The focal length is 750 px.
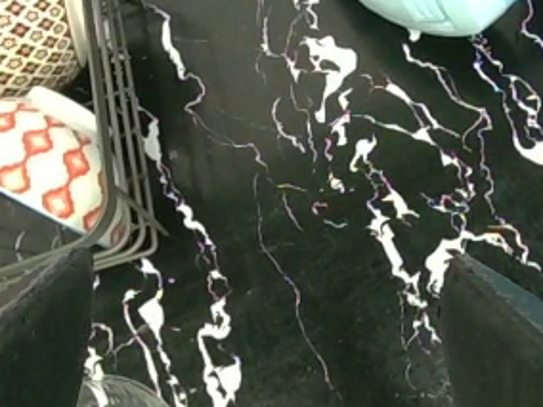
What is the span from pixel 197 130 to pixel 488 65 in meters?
0.180

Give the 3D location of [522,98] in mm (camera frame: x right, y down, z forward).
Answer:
(141, -59, 417)

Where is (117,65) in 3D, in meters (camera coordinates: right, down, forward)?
(-0.094, -0.085, 0.457)

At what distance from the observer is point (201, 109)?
476 mm

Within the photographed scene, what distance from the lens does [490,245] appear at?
40.3cm

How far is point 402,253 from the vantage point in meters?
0.415

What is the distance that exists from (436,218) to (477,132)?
5.4 centimetres

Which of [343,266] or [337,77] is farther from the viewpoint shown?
[337,77]

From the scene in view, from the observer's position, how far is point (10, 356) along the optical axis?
10.5 centimetres

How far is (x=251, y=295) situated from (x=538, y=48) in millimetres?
216

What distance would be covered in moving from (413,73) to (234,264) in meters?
0.155

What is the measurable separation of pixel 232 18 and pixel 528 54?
0.187 metres

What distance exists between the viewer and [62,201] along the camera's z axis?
1.167 ft

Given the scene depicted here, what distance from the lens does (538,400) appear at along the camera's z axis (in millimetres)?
96

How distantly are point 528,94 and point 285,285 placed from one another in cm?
17.4

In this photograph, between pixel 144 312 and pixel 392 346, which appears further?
pixel 144 312

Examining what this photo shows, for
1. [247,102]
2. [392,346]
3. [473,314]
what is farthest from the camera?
[247,102]

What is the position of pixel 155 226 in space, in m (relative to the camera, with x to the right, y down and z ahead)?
(-0.069, 0.013, 0.448)

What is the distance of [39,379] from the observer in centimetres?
11.7

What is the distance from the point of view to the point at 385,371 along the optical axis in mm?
402

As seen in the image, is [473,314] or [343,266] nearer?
[473,314]

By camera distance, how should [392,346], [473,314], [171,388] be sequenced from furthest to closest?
[171,388] → [392,346] → [473,314]

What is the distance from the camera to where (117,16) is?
509mm
